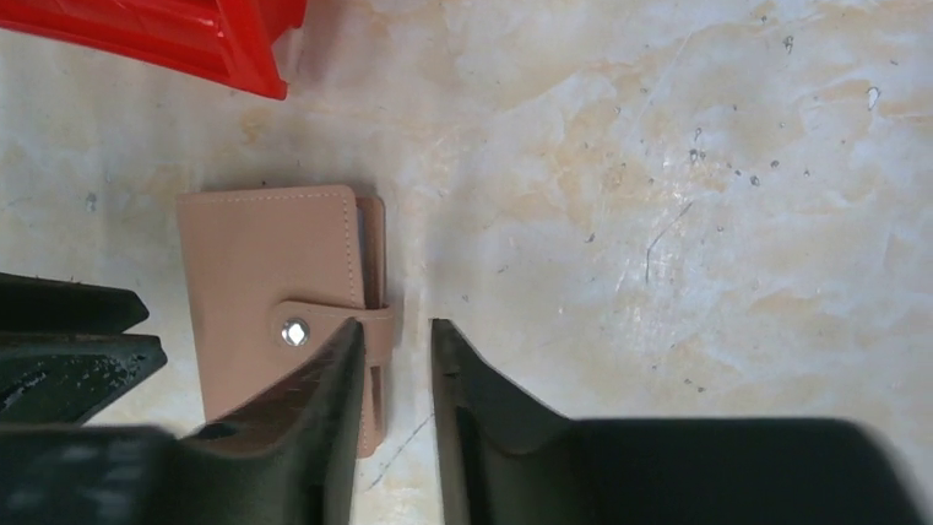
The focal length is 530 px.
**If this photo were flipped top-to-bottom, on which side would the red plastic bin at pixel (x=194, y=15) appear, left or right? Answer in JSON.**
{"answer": "left"}

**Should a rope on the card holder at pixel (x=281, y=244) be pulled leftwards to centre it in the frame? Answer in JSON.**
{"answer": "no"}

